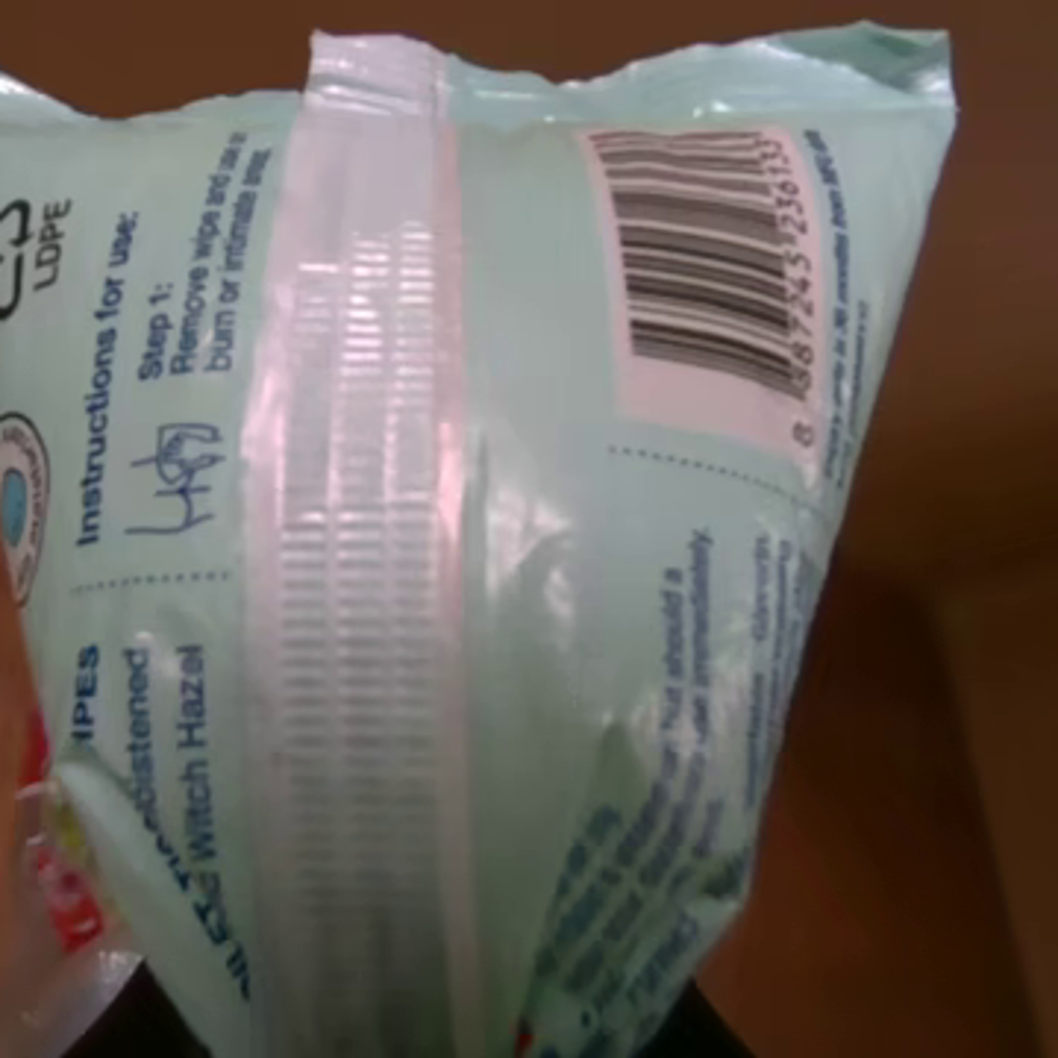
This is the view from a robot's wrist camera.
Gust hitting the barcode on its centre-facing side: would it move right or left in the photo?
right
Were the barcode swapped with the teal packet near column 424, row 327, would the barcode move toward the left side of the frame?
yes
